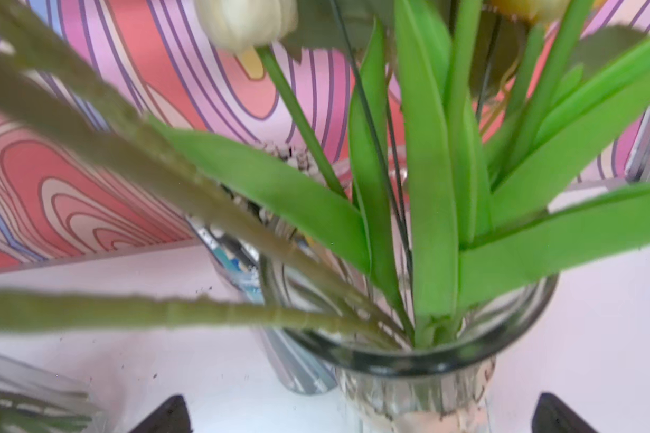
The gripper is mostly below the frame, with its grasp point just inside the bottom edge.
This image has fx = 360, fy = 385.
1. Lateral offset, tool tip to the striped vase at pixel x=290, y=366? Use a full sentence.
Centering the tool tip on the striped vase at pixel x=290, y=366 calls for a sideways translation of 6.0 centimetres left.
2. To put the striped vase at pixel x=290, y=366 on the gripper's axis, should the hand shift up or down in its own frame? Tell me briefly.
You'd move down.
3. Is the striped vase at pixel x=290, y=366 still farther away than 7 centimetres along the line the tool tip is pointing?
Yep
